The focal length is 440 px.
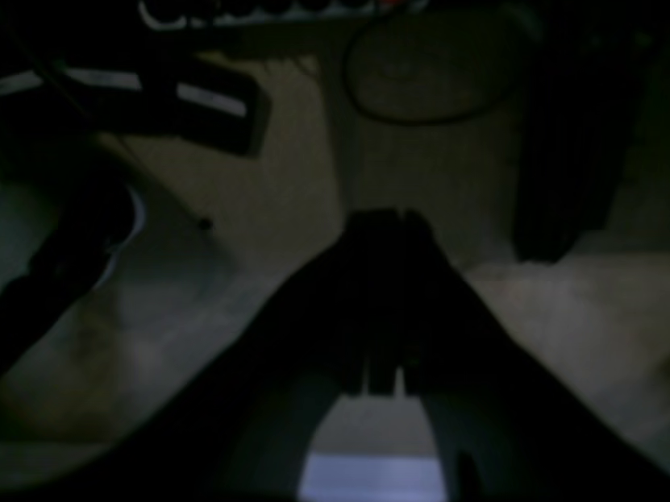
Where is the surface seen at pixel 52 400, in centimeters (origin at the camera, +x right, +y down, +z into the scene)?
(-73.4, 39.3, 119.7)

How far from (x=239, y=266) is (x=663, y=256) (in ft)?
2.476

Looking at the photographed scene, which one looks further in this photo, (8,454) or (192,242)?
(8,454)

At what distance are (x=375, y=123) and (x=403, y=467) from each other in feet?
3.019

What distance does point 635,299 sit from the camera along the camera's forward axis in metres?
0.758

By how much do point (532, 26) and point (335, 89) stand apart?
0.265m

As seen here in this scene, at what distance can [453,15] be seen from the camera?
54.8 cm

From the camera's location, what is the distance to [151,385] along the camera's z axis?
110.3cm

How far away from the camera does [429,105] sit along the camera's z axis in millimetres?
617

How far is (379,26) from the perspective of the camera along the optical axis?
57.3 centimetres

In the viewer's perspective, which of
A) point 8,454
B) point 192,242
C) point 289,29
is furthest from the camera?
point 8,454

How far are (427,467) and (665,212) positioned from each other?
0.845 m

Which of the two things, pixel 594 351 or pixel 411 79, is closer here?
pixel 411 79

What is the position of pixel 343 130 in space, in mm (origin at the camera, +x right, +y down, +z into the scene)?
(15, -178, 660)

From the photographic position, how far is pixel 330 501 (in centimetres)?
112.1

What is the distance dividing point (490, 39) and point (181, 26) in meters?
0.371

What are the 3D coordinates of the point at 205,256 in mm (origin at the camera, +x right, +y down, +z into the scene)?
(-237, 12, 837)

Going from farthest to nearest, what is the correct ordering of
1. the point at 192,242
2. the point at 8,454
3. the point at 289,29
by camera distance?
the point at 8,454 > the point at 192,242 > the point at 289,29

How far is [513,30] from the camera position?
543mm

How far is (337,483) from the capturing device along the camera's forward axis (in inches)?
45.12

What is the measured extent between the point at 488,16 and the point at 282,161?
13.89 inches

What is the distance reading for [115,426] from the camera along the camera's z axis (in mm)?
1234

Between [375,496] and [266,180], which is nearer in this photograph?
[266,180]
